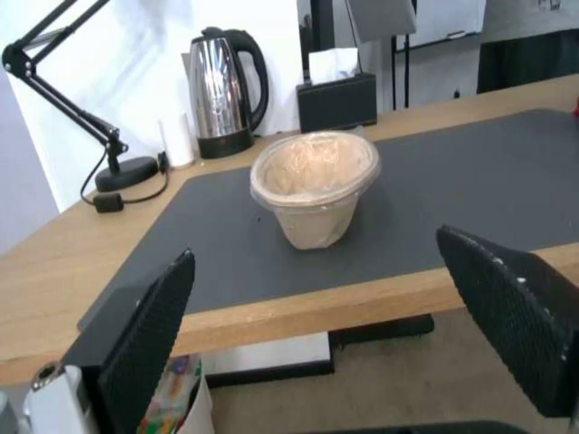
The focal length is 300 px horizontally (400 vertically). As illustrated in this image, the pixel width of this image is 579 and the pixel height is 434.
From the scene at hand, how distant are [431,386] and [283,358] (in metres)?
0.592

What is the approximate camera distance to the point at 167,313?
0.329 ft

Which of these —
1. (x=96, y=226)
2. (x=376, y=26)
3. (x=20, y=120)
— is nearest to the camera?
(x=96, y=226)

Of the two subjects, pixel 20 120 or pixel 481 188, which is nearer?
pixel 481 188

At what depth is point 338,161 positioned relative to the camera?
0.413 m

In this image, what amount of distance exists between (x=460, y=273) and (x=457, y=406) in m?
1.185

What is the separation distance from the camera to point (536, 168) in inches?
15.61

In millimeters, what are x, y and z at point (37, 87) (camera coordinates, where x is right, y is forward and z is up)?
(-554, 640, 227)

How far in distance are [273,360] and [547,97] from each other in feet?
3.677

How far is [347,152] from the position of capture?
1.333 ft

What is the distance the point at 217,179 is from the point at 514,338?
57.8 cm

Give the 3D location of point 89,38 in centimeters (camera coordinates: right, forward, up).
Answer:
(-56.9, 82.8, 39.9)

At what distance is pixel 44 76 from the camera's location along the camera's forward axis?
2.830 ft

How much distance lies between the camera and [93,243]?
0.464m

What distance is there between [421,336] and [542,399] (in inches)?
54.63

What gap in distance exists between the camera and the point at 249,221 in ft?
1.399

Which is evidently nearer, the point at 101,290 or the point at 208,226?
the point at 101,290

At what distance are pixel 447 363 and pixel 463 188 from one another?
3.308 feet

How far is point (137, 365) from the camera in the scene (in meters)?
0.083

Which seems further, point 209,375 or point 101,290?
point 209,375

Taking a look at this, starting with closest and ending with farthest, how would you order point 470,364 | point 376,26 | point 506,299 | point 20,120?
point 506,299 → point 20,120 → point 470,364 → point 376,26

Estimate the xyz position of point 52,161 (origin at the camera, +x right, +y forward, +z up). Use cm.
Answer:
(-76.3, 93.7, 15.3)

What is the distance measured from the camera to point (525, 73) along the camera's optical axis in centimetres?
111.7
